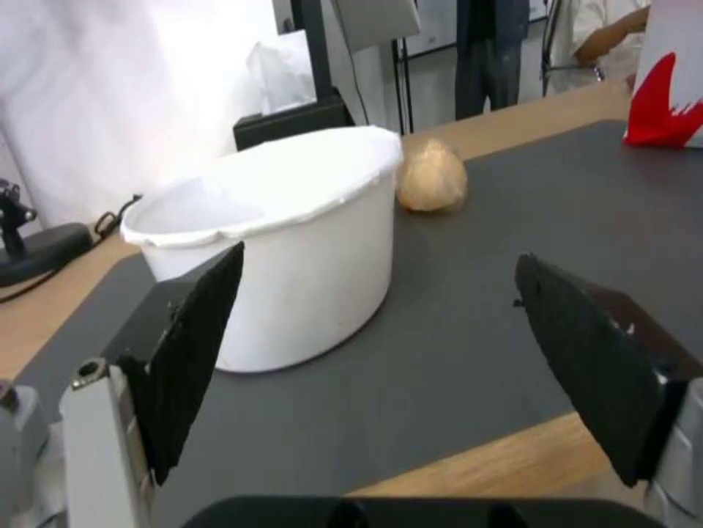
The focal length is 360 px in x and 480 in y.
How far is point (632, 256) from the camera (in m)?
0.275
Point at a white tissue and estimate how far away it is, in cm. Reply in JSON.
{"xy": [279, 64], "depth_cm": 64.8}
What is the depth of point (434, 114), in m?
3.207
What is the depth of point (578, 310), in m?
0.093
